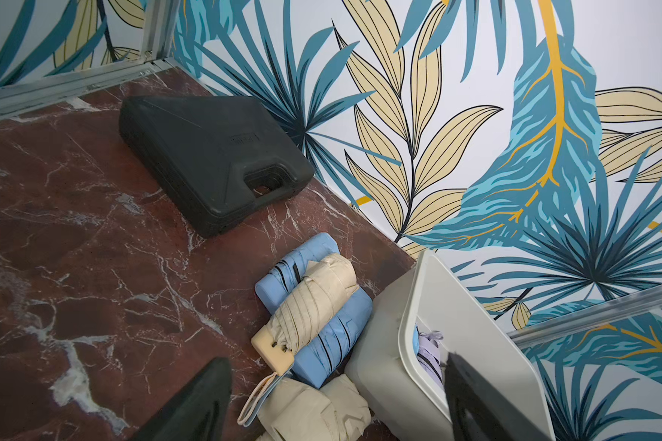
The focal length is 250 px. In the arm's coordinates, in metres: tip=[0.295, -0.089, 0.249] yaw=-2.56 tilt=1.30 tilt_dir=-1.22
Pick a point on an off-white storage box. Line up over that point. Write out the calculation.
Off-white storage box: at (382, 350)
Spot straight below the gripper: (166, 428)
Error right in the picture ≈ 0.187 m
Error up in the picture ≈ 0.076 m
Picture right, in the arm's axes = (cos(yaw), sin(yaw)) = (cos(-2.56), sin(-2.56)) = (-0.836, -0.549)
Picture up, in the arm's axes = (-sin(yaw), cos(yaw)) = (0.549, -0.836)
Move = error right × picture right + error up × picture up = 0.187 × (-0.836, -0.549) + 0.076 × (0.549, -0.836) = (-0.115, -0.166) m
Goal = tip + move = (0.295, -0.089) + (-0.115, -0.166) = (0.180, -0.255) m
Length of the move = √((-0.115)² + (-0.166)²) = 0.202 m
Lined up to begin with (within 0.02 m)? 0.202 ≥ 0.02, so no
